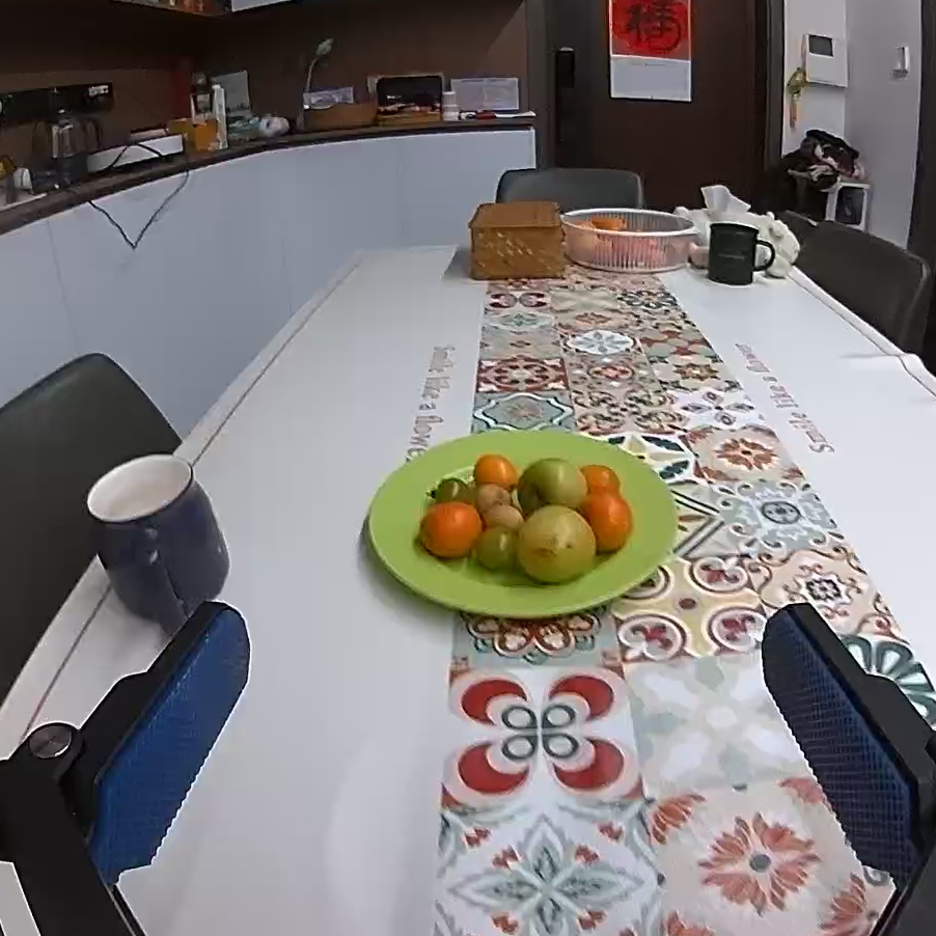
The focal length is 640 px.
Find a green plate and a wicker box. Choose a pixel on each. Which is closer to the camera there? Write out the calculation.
Green plate: at (463, 586), depth ≈ 39.1 cm
Wicker box: at (521, 236), depth ≈ 102.2 cm
Depths: 39.1 < 102.2
Answer: green plate
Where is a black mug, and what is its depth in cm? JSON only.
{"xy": [734, 245], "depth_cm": 100.0}
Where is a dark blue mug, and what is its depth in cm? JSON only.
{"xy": [163, 554], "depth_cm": 35.0}
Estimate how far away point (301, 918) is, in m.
0.211
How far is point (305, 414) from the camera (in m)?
0.643
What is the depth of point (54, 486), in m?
0.456
